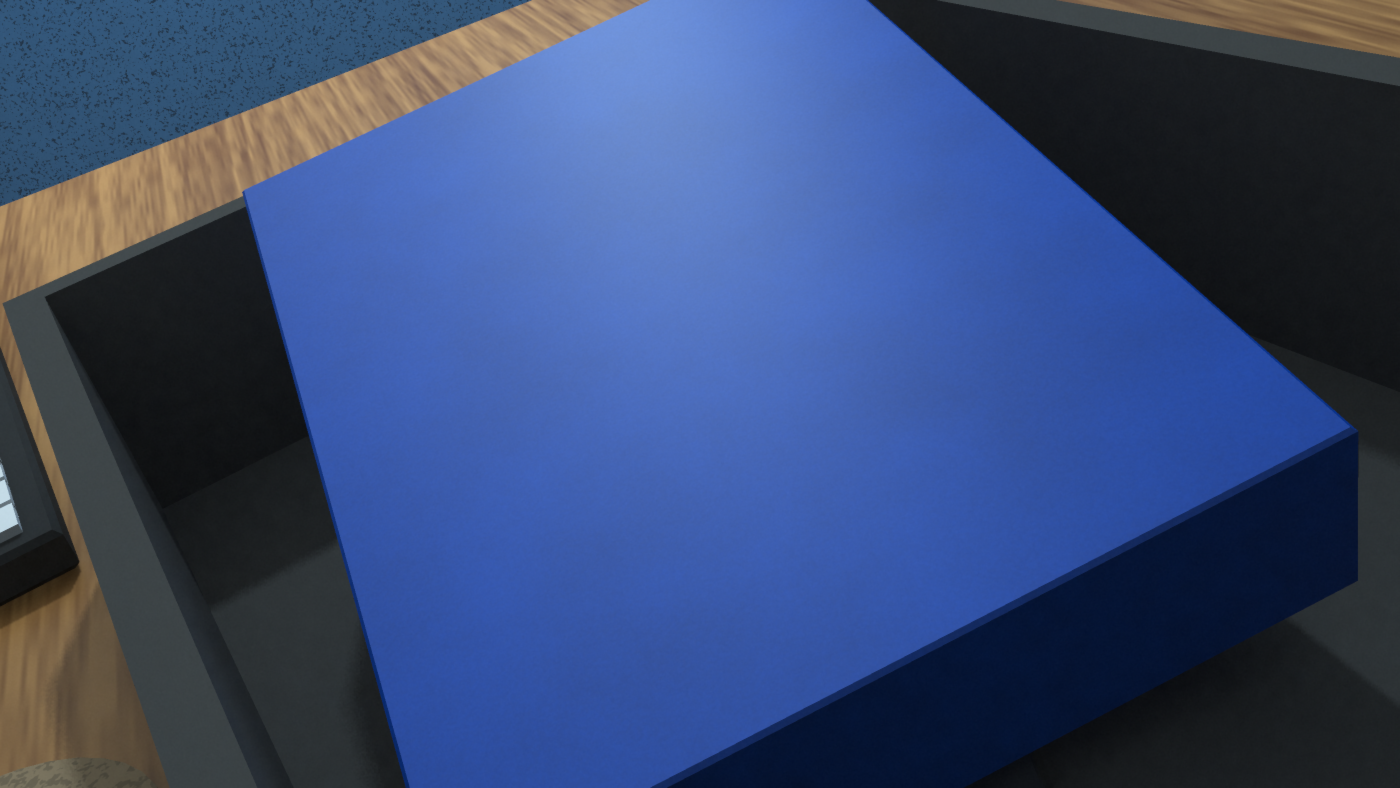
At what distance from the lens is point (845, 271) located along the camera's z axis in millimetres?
298

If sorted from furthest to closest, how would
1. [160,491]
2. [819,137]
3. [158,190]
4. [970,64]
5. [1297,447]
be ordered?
[158,190] > [160,491] > [970,64] > [819,137] > [1297,447]

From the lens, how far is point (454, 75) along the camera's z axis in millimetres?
776

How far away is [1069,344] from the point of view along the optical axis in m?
0.267

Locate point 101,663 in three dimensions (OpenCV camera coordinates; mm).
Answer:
(-153, 69, 396)

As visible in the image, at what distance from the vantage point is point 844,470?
26.1 centimetres

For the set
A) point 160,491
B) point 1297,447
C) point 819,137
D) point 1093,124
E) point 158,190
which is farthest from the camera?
point 158,190

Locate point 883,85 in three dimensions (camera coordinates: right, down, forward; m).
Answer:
(0.040, -0.068, 0.339)

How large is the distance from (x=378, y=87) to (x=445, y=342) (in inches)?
20.22

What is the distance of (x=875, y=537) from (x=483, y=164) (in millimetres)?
159

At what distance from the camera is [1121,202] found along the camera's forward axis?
1.276 feet

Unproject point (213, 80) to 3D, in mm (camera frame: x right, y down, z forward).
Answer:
(-885, -570, 2820)

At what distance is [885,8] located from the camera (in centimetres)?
44.3

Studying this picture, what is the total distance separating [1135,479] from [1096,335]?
0.111ft

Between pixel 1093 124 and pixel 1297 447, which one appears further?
pixel 1093 124

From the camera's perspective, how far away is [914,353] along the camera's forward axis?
277mm

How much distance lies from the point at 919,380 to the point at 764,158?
3.21 inches

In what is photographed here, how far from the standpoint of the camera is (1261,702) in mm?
271

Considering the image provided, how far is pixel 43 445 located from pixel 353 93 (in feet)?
1.076

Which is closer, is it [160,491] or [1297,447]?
[1297,447]

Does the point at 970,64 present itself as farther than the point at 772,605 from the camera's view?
Yes

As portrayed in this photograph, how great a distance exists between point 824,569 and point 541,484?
0.060m

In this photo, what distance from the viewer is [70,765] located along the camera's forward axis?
1.164 ft
